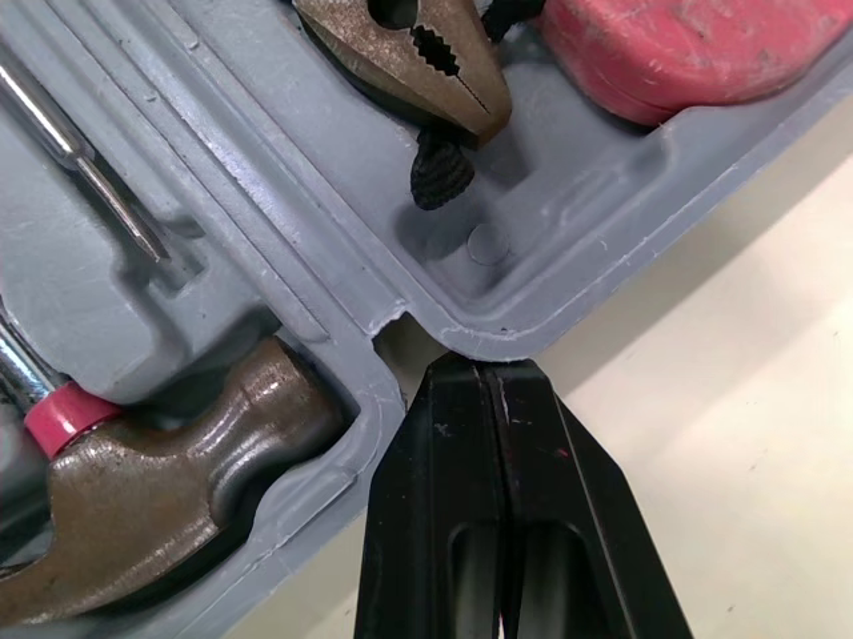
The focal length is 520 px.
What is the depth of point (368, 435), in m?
0.08
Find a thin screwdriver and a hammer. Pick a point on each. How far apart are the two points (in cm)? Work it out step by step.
Thin screwdriver: at (55, 129), depth ≈ 8.9 cm
Hammer: at (143, 495), depth ≈ 8.2 cm
Difference across the image ≈ 6.4 cm
Depth difference = 8.9 − 8.2 = 0.7 cm
Distance = √(difference across the image² + depth difference²) = √(6.4² + 0.7²) = 6.4 cm
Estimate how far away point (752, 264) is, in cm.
9.9
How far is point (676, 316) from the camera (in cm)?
9.8
